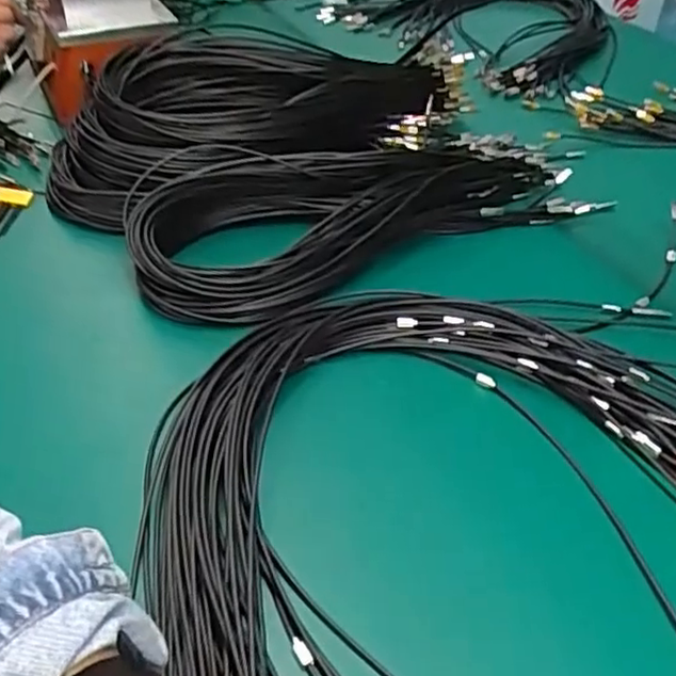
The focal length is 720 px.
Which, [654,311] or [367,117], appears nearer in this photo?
[654,311]

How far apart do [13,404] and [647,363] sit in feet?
2.250

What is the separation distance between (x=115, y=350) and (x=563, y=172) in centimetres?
54.6

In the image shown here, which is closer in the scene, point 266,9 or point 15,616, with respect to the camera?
point 15,616

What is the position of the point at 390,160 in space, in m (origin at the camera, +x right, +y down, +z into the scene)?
(0.057, -0.192, 0.778)

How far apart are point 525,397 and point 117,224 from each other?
0.443 metres

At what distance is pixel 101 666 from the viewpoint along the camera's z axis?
33.3 cm

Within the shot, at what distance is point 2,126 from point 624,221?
2.535ft

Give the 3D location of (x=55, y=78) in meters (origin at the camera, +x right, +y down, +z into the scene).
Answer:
(-0.367, -0.338, 0.934)

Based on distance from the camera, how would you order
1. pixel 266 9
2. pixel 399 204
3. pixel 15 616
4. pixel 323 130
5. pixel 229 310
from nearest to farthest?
pixel 15 616
pixel 229 310
pixel 399 204
pixel 323 130
pixel 266 9

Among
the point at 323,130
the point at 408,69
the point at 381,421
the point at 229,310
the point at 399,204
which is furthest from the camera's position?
the point at 408,69

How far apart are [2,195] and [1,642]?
0.602 m

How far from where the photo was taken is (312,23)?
1.340 meters

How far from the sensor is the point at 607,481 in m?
0.527

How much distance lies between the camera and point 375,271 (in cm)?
69.2

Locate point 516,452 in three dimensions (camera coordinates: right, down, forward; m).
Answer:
(0.138, 0.089, 0.555)

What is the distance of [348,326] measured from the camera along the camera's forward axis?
62.8 centimetres

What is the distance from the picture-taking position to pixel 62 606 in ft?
1.117

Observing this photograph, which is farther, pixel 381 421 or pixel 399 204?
pixel 399 204

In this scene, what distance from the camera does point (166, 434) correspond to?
543 millimetres

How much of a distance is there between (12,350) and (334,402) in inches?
16.76

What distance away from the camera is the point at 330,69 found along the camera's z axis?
895 millimetres

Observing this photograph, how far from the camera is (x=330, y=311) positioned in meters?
0.650
